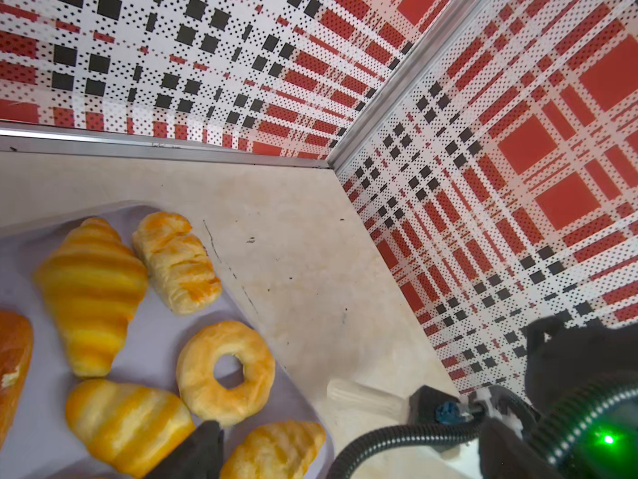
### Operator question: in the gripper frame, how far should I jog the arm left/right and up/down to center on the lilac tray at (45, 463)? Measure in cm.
Shift 23.1 centimeters left and 14.1 centimeters down.

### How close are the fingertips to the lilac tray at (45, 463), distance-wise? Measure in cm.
Roughly 28.3 centimeters.

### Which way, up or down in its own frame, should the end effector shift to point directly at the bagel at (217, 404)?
Move the gripper down.

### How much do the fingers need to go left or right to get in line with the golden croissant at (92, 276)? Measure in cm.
Looks like 22.4 centimeters left.

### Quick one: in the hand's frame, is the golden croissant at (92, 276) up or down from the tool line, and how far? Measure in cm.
It's 3.9 centimeters down in the gripper's frame.

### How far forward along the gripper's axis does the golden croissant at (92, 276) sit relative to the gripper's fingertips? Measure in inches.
It's 6.8 inches.

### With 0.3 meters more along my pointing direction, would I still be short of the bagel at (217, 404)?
No

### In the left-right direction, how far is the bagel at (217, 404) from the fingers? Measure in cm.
About 13.1 centimeters left.

